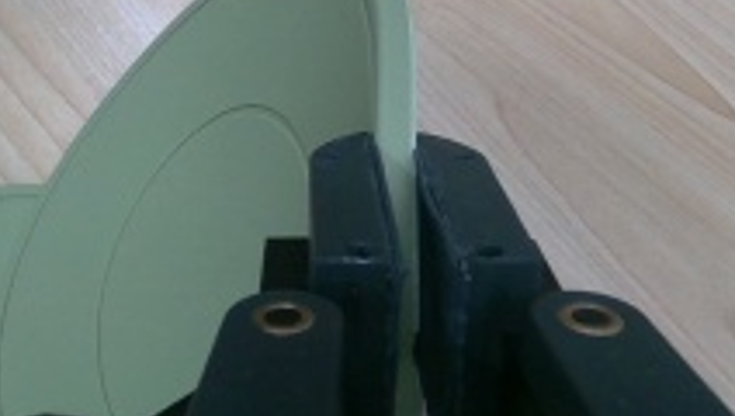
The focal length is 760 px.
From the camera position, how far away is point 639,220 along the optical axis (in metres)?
0.23

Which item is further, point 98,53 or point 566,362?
point 98,53

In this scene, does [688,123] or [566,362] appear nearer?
[566,362]

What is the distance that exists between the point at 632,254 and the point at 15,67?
206 mm

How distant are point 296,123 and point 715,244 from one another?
5.35 inches

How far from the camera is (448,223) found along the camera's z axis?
0.281 ft

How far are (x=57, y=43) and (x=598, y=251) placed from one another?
0.19 m

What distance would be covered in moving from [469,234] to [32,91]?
20.4 centimetres

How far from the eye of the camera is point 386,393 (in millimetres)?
82

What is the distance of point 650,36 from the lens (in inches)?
9.86

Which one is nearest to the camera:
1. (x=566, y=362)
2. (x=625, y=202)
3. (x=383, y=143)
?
(x=566, y=362)

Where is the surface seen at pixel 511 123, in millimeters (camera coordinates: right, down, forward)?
(45, -27, 239)

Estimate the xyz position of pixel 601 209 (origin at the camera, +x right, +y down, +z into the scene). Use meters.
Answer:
(0.070, 0.000, 0.231)

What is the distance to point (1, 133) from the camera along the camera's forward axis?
23.7 centimetres

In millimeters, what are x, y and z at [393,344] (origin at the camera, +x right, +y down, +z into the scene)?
(3, 14, 81)

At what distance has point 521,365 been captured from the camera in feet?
0.25

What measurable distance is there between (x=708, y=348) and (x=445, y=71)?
0.11 meters

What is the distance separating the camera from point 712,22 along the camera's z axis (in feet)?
0.83

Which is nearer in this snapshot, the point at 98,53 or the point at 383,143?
the point at 383,143

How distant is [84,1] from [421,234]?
204mm

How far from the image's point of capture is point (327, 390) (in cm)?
6.4

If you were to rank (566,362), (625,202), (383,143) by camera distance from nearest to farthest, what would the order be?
(566,362), (383,143), (625,202)

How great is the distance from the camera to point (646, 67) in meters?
0.25
